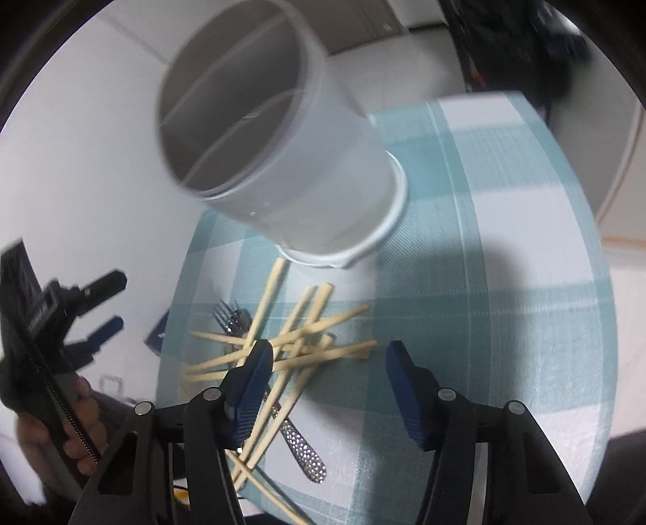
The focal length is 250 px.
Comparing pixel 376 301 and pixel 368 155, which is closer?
pixel 368 155

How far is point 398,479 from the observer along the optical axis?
0.107 meters

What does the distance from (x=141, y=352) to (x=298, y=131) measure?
104.3 centimetres

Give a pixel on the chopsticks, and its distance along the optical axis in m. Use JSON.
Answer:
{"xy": [306, 342], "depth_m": 0.171}

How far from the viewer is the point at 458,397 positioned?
0.072 m

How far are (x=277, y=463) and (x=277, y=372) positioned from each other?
0.241 feet

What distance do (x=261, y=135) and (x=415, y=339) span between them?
136 mm

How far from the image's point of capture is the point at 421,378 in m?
0.084

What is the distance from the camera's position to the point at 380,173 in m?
0.136

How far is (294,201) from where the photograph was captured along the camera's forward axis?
11.5 cm

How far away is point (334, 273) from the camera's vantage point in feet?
0.597

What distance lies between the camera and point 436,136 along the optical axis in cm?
17.8

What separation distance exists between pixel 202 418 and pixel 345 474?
11.2cm

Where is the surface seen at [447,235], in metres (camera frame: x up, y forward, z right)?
(0.029, 0.147, 0.076)

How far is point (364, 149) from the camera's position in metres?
0.117

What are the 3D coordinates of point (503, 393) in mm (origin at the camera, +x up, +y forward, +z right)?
(-60, 99, 92)

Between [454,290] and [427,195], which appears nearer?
[454,290]

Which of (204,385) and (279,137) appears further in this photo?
(204,385)
